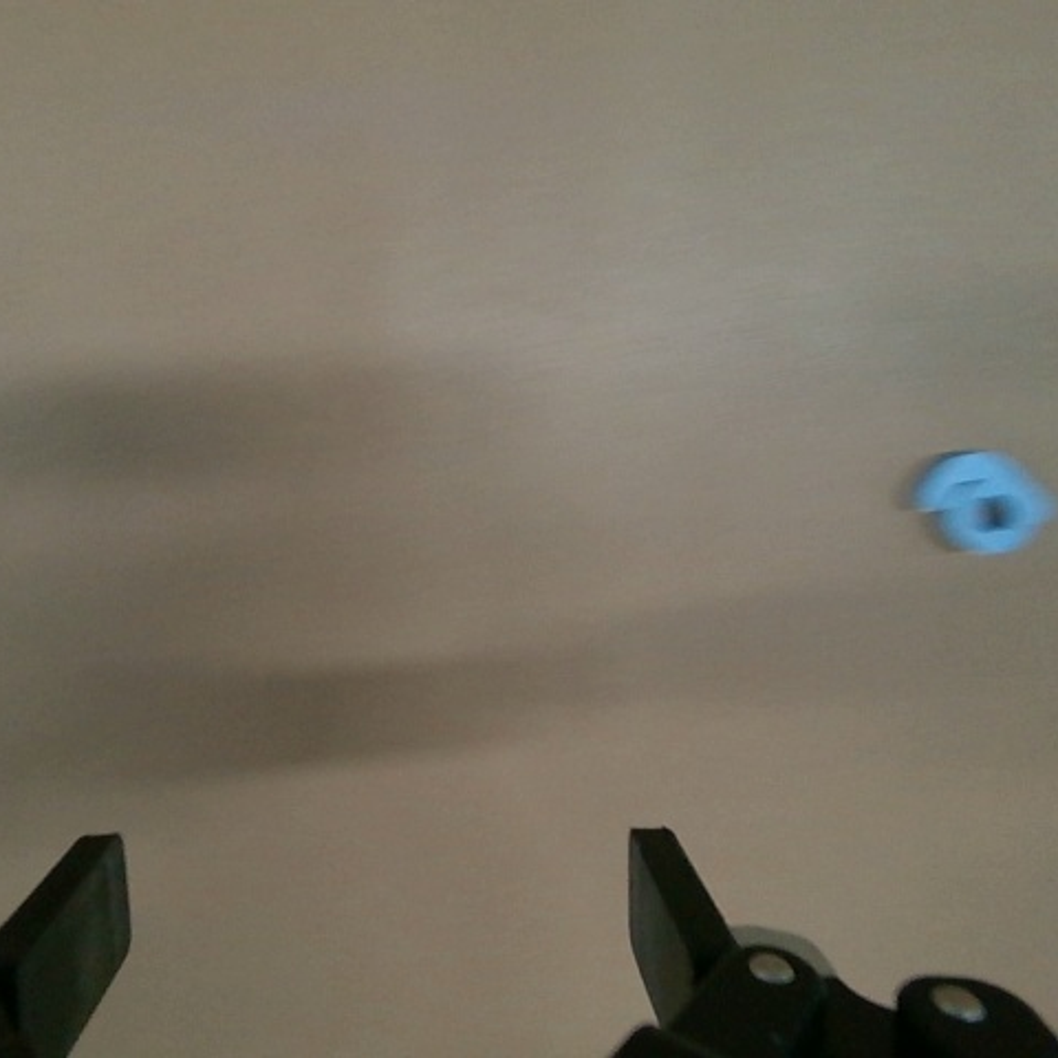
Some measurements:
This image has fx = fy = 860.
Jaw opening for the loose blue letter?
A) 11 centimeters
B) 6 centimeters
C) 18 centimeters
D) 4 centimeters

D

